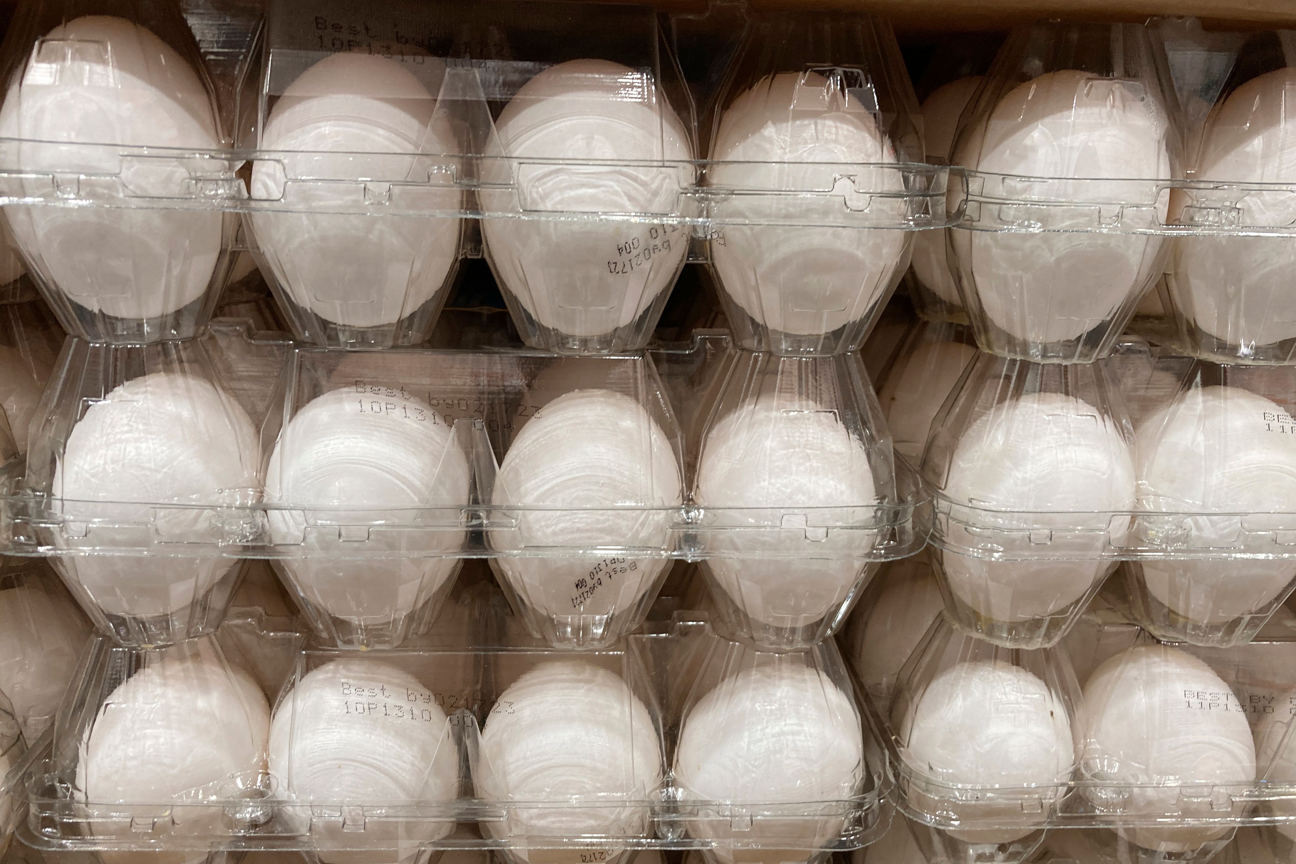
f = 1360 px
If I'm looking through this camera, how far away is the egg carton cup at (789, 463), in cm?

30.4 cm

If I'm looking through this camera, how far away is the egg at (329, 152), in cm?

27.9 cm

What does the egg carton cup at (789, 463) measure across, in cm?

4.7 cm

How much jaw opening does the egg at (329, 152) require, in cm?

4.4 cm

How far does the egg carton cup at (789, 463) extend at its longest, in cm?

6.5 cm

